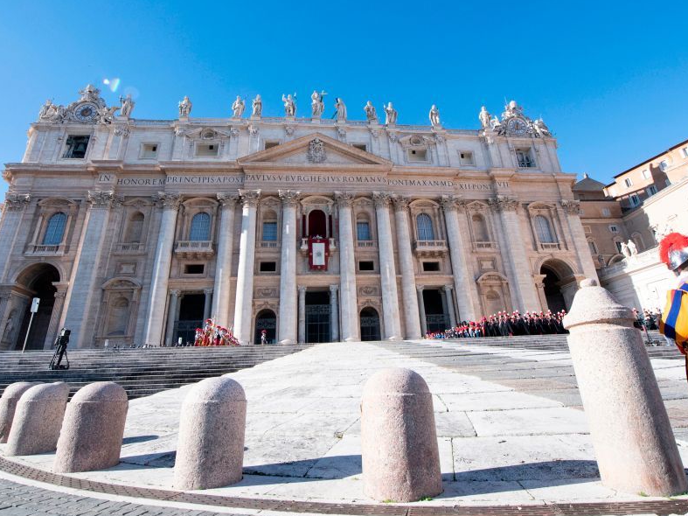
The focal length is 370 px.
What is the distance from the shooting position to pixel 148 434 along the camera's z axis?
567 centimetres

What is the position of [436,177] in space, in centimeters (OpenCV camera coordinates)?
(737, -639, 2850)

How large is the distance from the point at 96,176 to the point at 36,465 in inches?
1107

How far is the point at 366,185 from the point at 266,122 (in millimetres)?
10164

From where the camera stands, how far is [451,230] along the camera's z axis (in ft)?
87.5

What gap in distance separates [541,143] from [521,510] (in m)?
35.5

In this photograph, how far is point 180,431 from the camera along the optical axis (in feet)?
11.5

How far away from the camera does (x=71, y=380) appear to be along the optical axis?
11.5 metres

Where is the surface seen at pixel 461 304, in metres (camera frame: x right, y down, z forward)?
(8.10, 3.20, 24.72)

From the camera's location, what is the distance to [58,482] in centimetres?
388

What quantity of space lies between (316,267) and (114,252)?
13667 millimetres

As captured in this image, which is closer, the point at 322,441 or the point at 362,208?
the point at 322,441

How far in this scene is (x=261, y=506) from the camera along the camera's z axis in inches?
116

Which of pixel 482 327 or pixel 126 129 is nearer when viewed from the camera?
pixel 482 327

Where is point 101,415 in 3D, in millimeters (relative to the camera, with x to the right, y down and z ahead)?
(-2714, 1776, 4257)

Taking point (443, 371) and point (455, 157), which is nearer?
point (443, 371)

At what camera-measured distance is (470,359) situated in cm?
1022

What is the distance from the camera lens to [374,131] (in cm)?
3054

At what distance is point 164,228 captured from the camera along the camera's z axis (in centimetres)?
2530

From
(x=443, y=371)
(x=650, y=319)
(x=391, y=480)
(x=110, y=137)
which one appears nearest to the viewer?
(x=391, y=480)

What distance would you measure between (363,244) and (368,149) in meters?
8.70

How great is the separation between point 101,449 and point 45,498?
69 centimetres

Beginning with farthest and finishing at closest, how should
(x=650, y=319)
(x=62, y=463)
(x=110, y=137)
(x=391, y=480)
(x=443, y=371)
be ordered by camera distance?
1. (x=110, y=137)
2. (x=650, y=319)
3. (x=443, y=371)
4. (x=62, y=463)
5. (x=391, y=480)
